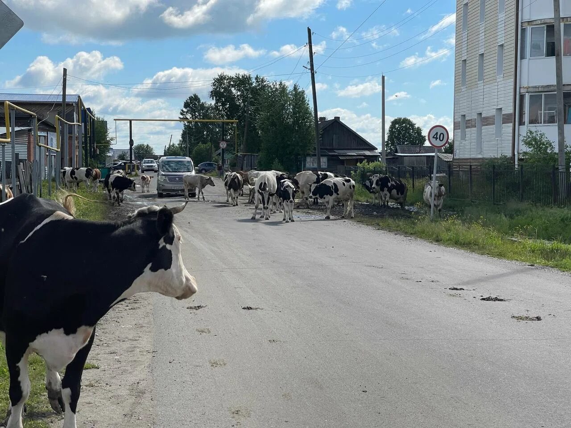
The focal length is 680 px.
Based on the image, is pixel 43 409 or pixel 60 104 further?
pixel 60 104

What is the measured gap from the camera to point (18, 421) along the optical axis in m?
4.73

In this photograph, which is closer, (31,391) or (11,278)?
(11,278)

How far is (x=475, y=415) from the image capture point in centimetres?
524

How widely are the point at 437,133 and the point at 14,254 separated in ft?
61.2

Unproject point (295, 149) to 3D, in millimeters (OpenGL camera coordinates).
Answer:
(911, 6121, -64250)

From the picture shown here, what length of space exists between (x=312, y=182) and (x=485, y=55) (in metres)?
17.0

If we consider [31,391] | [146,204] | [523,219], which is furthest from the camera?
[146,204]

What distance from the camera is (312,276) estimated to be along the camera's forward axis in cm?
1190

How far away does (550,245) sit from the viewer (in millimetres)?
15953

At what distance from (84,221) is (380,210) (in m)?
24.9

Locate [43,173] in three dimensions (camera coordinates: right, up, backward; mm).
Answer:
(-6723, 1121, -18797)

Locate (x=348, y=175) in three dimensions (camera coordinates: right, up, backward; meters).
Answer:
(4.88, 3.00, -52.69)

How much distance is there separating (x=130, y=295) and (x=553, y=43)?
36.1 m

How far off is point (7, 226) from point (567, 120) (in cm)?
3523

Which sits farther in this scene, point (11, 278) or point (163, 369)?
point (163, 369)

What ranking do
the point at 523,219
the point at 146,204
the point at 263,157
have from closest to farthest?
the point at 523,219 → the point at 146,204 → the point at 263,157

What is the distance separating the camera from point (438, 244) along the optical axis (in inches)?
671

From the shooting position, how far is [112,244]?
15.6 feet

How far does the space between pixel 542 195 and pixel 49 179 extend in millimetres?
17444

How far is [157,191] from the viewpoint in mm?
38219

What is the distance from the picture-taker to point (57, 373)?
5.23m

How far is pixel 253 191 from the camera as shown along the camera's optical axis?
34.1m
